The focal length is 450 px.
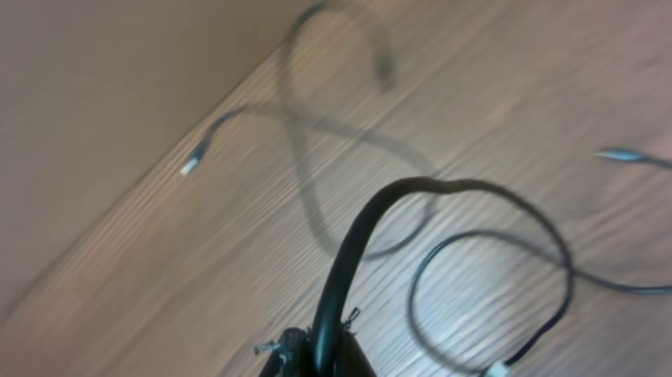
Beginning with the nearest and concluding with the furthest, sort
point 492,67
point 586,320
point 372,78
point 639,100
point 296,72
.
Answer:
point 586,320 < point 639,100 < point 492,67 < point 372,78 < point 296,72

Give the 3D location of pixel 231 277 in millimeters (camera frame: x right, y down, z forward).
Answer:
(-118, 101, 504)

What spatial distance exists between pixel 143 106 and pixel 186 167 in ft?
0.31

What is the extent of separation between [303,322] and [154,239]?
0.22m

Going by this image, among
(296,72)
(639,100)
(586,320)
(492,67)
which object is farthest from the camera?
(296,72)

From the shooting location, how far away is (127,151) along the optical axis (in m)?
0.53

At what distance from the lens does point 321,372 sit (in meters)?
0.08

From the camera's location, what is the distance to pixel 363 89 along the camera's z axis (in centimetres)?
51.3

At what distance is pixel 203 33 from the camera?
0.48 meters

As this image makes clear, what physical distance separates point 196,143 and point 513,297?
0.40 metres

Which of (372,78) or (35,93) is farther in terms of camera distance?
(372,78)

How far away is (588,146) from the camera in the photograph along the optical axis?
1.392 feet

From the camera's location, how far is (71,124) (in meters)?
0.46

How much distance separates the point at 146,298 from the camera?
531 mm

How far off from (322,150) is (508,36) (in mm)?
232

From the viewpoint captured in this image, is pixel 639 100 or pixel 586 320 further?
pixel 639 100

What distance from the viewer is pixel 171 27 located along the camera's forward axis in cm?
45.1

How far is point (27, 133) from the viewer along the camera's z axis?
0.44 metres

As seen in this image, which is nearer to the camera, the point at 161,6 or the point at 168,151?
the point at 161,6

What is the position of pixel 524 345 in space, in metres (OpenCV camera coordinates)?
(0.166, 0.139, 0.398)

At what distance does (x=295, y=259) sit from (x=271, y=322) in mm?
70

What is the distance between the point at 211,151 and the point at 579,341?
17.23 inches

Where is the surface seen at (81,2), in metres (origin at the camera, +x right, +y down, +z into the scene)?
(-0.220, -0.161, 0.382)
